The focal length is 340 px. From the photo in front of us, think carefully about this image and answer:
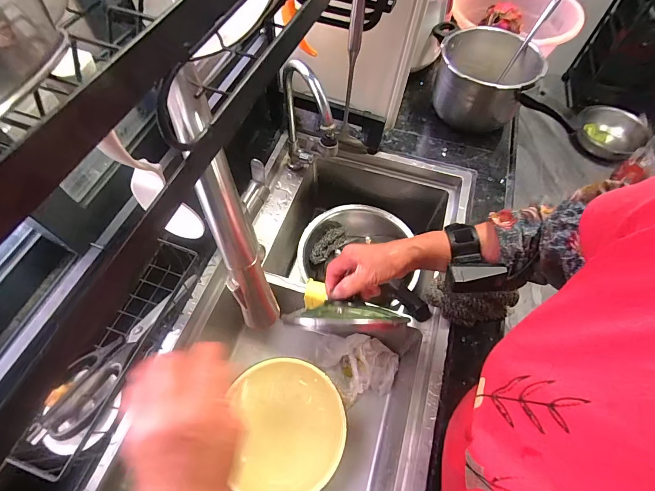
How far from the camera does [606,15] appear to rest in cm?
166.4

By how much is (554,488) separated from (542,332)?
4.44 inches

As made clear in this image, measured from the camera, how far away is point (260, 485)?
23.12 inches

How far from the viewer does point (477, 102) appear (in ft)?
2.281

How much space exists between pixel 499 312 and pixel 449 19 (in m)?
0.687

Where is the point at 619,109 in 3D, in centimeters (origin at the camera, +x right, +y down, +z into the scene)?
(141.1, -65.8, 164.4)

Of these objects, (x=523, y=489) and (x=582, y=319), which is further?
(x=582, y=319)

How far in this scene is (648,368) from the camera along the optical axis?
19.6 cm

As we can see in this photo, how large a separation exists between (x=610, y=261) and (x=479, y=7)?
0.895 m

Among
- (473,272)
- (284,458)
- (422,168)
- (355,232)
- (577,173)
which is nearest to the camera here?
(473,272)

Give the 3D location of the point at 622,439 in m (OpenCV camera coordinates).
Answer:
(0.163, 0.108, 0.189)

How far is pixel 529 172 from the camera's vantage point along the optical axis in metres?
1.606

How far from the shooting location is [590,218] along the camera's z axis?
1.030ft

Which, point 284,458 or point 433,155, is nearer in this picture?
point 284,458

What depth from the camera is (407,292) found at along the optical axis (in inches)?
26.45

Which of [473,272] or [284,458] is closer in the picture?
[473,272]

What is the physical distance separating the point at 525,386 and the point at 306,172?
2.002ft

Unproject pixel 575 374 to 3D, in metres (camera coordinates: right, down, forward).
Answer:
(0.171, 0.089, 0.236)

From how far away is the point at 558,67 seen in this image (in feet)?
5.790

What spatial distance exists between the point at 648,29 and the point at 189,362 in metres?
2.050

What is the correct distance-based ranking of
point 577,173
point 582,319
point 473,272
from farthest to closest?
point 577,173 > point 473,272 > point 582,319

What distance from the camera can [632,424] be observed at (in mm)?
187

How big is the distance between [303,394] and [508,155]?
0.668m
